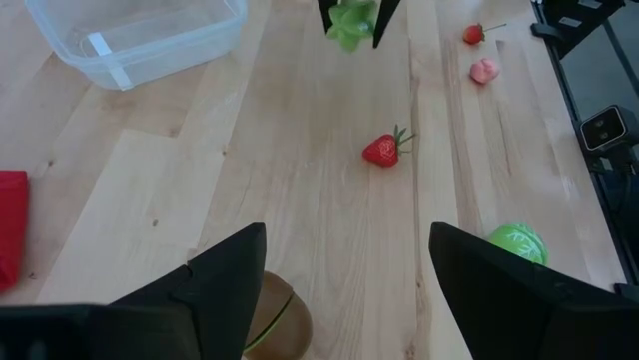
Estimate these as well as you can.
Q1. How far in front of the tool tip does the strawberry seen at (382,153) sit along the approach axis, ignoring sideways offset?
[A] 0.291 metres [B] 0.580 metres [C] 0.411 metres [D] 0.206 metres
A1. [D] 0.206 metres

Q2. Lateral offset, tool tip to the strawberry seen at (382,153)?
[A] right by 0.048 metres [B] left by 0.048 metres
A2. [A] right by 0.048 metres

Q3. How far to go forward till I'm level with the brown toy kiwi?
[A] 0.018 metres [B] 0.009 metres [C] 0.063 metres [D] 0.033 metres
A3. [C] 0.063 metres

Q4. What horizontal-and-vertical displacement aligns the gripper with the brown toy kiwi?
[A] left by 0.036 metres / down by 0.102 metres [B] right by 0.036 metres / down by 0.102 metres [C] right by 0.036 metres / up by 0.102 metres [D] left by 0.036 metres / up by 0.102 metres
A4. [A] left by 0.036 metres / down by 0.102 metres

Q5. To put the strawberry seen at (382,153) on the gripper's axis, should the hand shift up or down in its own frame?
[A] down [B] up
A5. [A] down

